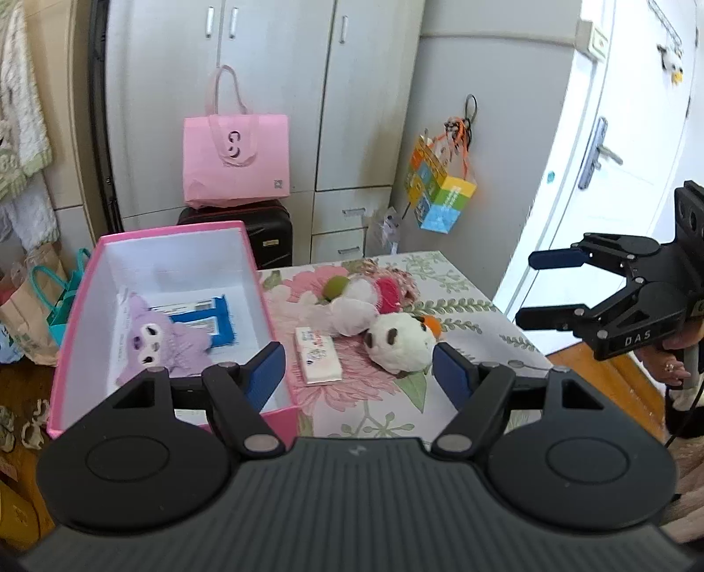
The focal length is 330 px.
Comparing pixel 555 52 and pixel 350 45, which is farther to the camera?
pixel 350 45

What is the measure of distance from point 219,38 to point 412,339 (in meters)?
0.96

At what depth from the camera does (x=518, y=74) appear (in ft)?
2.25

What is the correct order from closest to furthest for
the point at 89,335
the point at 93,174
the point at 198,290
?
the point at 89,335, the point at 198,290, the point at 93,174

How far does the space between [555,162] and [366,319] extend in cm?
66.1

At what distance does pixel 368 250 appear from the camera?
1453 mm

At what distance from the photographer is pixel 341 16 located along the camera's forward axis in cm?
83.3

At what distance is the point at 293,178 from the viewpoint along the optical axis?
1.13 m

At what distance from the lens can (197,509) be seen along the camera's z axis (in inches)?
1.58

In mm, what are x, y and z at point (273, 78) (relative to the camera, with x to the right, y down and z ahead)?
(-258, -606, 877)

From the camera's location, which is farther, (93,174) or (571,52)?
(93,174)

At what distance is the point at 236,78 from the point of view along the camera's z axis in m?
0.83

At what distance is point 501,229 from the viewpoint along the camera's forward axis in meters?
0.86

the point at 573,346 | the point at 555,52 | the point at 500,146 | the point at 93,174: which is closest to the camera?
the point at 555,52

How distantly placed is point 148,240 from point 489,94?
92.8 cm

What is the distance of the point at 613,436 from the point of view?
0.05 metres

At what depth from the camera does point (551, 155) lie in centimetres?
66.6

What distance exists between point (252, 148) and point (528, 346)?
0.86 m

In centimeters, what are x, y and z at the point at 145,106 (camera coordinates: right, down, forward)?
(-62.2, -49.2, 73.4)

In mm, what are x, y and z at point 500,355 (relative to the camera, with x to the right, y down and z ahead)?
(212, 123, 439)

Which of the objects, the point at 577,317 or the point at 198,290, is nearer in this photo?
the point at 577,317

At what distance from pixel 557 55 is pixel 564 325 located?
760 mm

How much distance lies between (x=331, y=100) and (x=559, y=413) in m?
1.14
